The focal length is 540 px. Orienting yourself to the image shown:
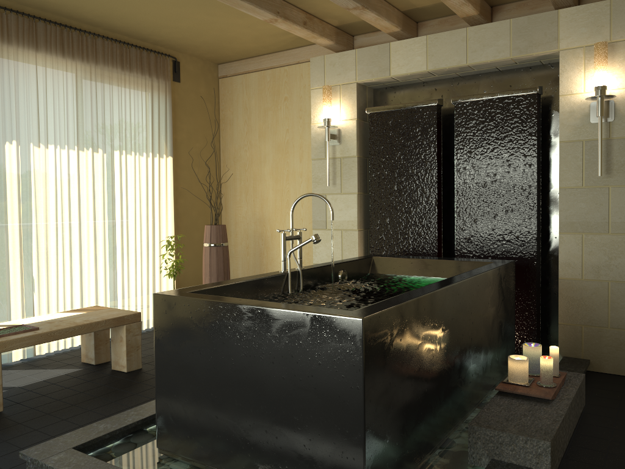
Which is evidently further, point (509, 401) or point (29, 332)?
point (29, 332)

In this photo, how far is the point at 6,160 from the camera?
12.8 ft

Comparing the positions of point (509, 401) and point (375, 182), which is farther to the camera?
point (375, 182)

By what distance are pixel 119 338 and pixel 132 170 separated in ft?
5.60

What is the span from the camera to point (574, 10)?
3587 millimetres

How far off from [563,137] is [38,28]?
392 centimetres

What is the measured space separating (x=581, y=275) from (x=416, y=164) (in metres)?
1.43

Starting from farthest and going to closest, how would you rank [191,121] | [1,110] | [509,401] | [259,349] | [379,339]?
[191,121]
[1,110]
[509,401]
[259,349]
[379,339]

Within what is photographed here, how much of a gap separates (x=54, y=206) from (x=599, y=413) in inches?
156

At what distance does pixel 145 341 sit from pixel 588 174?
144 inches

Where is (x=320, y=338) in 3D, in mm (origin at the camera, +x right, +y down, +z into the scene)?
(29, 399, 1935)

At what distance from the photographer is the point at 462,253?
4087 mm

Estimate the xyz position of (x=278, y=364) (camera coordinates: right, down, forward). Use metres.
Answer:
(-0.13, 0.52, 2.05)

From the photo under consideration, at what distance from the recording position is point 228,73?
5.70m

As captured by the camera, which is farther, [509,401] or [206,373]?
[509,401]

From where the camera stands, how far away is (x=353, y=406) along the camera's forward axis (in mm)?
1871

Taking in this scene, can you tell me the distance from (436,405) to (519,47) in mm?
2621

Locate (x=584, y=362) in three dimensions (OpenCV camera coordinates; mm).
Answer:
(1786, 894, 3555)

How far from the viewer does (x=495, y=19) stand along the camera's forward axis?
4180 mm

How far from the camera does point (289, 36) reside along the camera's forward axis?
16.0 ft

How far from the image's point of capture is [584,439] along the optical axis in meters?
2.58

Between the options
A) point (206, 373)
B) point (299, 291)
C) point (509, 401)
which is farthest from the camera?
point (299, 291)

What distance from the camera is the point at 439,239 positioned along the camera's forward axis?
4.22m
